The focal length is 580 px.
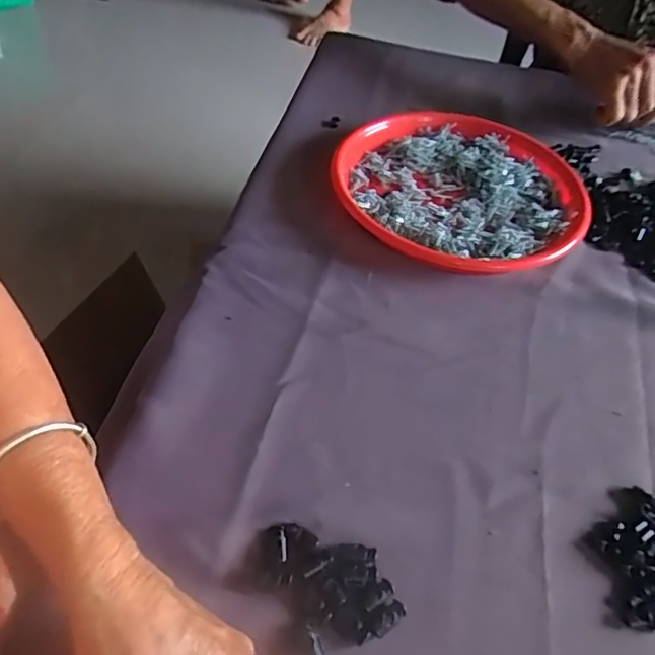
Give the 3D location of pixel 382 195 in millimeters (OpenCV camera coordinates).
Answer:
(54, -128, 560)

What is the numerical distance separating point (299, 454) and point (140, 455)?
0.101m

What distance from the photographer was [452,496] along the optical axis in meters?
0.364

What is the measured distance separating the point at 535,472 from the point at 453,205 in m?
0.268

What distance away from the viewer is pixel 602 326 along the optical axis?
47.1 centimetres

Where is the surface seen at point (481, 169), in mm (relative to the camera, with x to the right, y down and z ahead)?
(152, -157, 574)

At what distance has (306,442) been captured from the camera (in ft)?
1.250

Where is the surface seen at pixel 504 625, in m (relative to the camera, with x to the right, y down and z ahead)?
(0.097, 0.163, 0.318)

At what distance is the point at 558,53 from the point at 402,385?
496mm

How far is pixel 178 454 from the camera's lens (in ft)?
1.210

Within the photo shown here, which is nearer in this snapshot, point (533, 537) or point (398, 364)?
point (533, 537)

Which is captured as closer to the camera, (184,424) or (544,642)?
(544,642)

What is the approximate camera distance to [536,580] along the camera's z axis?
33.4 centimetres

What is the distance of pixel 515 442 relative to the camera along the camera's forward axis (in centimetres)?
39.1

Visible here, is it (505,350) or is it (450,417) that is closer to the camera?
(450,417)

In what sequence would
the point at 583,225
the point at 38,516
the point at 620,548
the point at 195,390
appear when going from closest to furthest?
the point at 38,516 → the point at 620,548 → the point at 195,390 → the point at 583,225

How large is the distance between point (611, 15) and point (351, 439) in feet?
2.136

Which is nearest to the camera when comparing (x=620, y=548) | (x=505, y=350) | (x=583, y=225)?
(x=620, y=548)

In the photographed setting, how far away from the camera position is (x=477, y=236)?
508 millimetres

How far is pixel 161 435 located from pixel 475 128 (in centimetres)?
45.1

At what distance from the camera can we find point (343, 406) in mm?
403

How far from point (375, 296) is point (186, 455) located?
0.200m

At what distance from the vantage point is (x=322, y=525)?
1.136 ft
